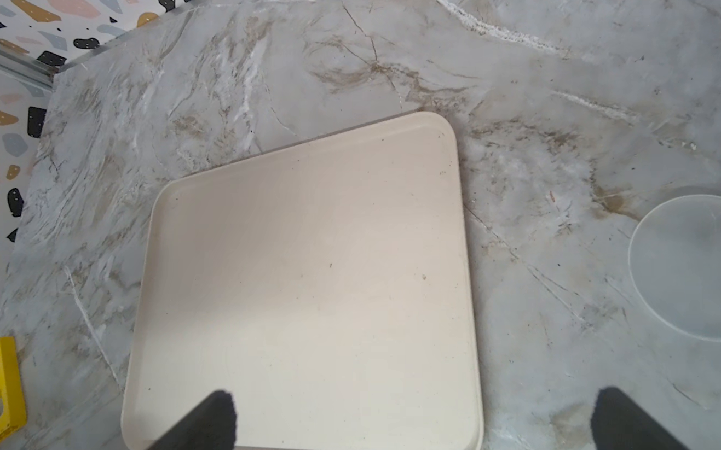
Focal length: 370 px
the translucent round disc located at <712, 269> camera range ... 20 cm
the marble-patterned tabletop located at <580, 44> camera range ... 27 cm
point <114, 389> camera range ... 47 cm
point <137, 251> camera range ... 51 cm
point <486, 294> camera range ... 28 cm
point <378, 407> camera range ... 30 cm
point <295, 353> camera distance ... 35 cm
